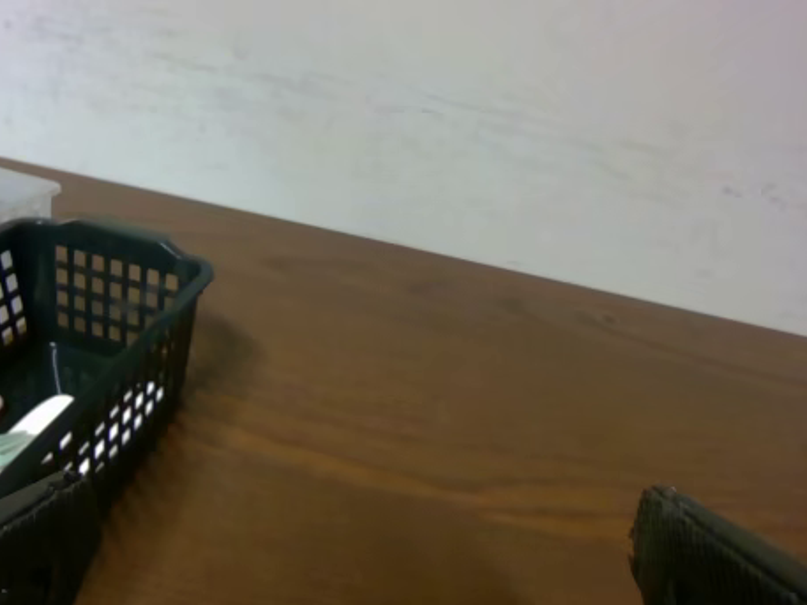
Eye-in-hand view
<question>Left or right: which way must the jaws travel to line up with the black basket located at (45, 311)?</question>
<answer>left</answer>
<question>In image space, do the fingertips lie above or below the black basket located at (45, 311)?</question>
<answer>below</answer>
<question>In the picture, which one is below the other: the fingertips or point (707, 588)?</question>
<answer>point (707, 588)</answer>
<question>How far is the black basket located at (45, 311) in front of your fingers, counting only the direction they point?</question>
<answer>around 25.5 centimetres</answer>
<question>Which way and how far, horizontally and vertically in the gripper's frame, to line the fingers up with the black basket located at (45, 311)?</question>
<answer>left 20.1 centimetres; down 7.6 centimetres</answer>
